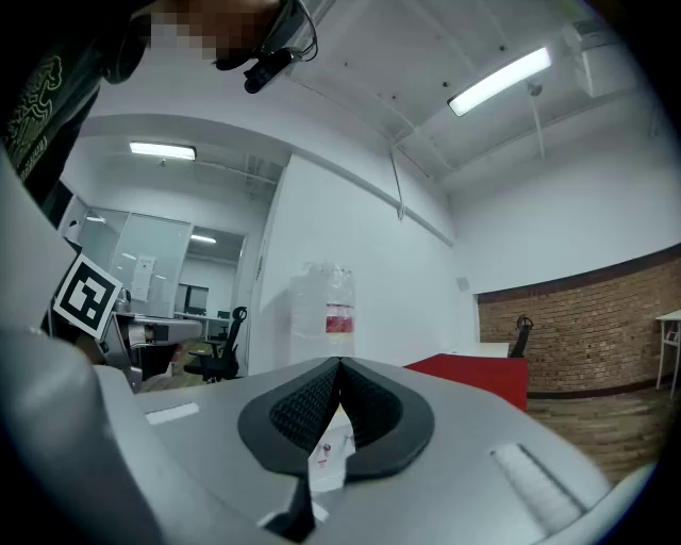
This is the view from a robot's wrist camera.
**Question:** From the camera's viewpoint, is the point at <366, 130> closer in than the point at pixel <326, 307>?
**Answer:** No.

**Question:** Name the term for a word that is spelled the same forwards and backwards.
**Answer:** A palindrome

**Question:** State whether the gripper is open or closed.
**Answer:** Closed, with the fingertips touching

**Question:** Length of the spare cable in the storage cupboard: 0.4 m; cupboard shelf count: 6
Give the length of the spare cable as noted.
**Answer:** 0.4 m

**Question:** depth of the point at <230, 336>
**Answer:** 1.56 metres.

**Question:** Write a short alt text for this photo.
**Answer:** A fisheye view past a gripper's dark fingertips into a white-walled office with a brick section of wall.

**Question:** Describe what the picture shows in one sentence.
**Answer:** A wide-angle gripper camera looks out over an office with white walls, ceiling lights, dark chairs, a red surface and a wooden floor, with part of a person at the upper left.

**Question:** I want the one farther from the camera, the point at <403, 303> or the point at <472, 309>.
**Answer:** The point at <472, 309>.

